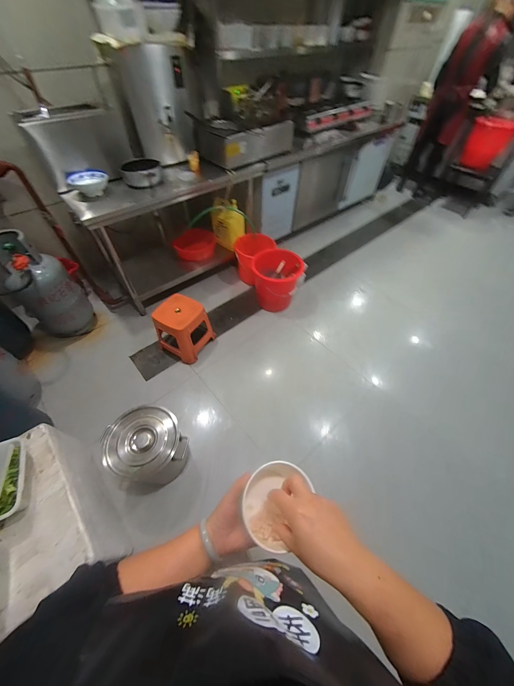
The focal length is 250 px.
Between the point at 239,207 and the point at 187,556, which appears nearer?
the point at 187,556

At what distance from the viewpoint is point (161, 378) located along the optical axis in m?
1.51

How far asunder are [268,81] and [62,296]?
2.03 m

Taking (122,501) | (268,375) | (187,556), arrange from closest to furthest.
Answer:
1. (187,556)
2. (122,501)
3. (268,375)

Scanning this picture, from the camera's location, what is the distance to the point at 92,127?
1.42 meters

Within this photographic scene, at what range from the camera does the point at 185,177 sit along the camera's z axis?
1.49m

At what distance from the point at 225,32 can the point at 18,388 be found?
2.33 m

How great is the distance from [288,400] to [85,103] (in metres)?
1.97

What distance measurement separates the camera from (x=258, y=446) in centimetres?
137.5

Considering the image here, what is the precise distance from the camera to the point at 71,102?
1.30 meters

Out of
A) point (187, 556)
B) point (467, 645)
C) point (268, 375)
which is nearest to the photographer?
point (467, 645)

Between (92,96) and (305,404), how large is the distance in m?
2.04

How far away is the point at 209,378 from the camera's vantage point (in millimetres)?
1551

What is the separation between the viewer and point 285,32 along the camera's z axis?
1.74 meters

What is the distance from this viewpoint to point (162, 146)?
152.4cm

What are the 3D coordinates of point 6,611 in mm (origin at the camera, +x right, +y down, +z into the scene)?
(-682, 734, 665)

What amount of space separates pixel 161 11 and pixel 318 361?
1912 millimetres

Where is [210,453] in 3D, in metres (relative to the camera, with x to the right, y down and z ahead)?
(-0.248, 0.602, 1.338)

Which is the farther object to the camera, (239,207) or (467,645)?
(239,207)

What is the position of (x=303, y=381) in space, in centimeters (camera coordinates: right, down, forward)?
(29.9, 24.6, 157.2)

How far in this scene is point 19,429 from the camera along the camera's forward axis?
1072 millimetres

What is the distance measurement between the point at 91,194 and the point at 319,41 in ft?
6.79

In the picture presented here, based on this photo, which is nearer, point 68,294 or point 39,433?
point 39,433
